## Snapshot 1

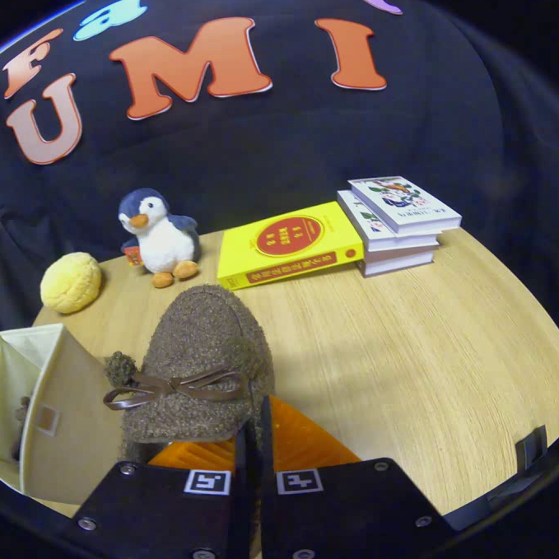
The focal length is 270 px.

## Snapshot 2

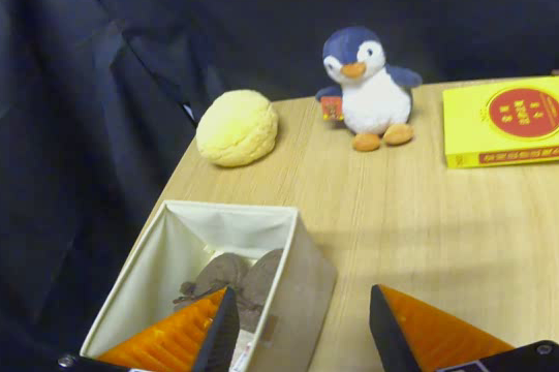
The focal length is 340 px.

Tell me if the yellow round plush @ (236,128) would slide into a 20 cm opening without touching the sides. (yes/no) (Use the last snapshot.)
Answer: Yes
